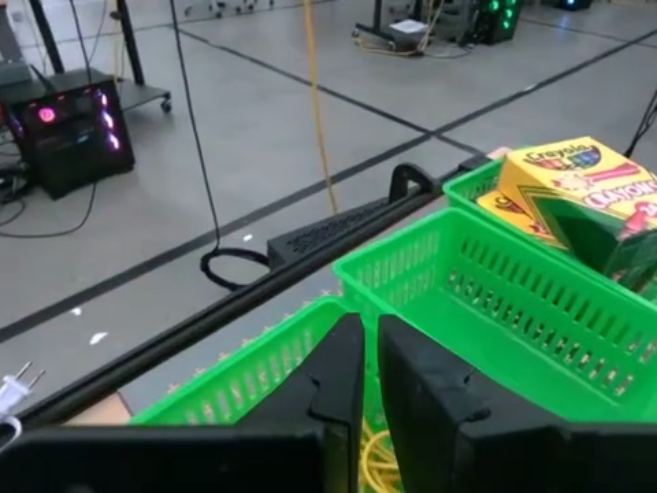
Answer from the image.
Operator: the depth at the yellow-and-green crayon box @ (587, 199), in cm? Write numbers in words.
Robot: Twenty-five centimetres
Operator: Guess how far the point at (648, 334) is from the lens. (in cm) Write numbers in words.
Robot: Twenty-two centimetres
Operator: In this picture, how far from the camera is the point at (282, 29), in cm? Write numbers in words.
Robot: Four hundred seventy-four centimetres
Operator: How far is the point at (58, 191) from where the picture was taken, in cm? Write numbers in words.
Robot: Two hundred fifteen centimetres
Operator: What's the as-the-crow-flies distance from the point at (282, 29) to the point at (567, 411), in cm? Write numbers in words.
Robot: Five hundred fourteen centimetres
